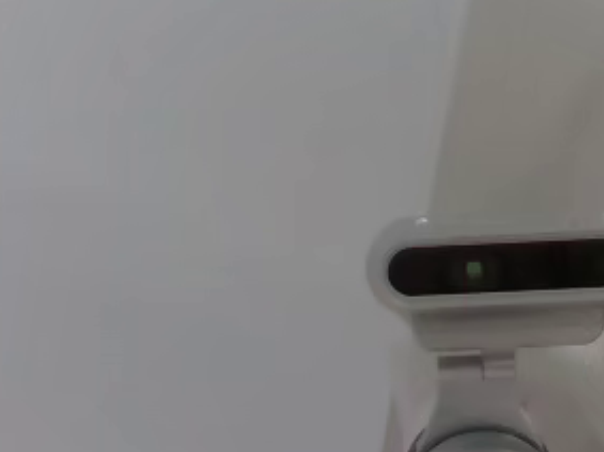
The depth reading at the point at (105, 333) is 38 inches.
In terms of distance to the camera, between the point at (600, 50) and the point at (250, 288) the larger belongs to the point at (600, 50).
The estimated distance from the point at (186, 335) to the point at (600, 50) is 46 inches.
